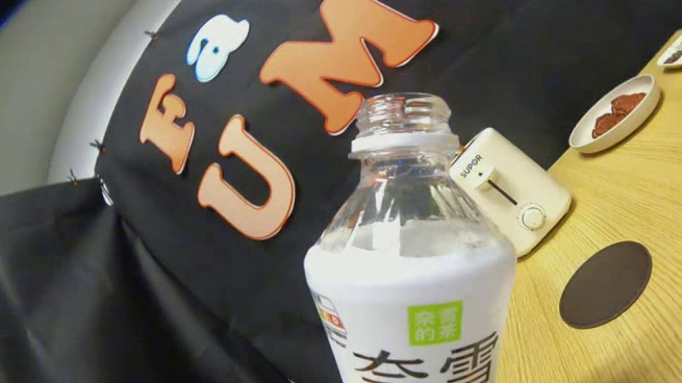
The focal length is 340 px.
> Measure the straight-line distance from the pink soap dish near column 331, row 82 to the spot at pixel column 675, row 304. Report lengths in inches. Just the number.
pink soap dish not found
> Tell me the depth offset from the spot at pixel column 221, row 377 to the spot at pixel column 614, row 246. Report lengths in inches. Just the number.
-20.9
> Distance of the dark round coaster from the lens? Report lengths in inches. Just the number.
7.5
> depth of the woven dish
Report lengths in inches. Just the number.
no woven dish in view
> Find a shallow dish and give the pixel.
column 615, row 112
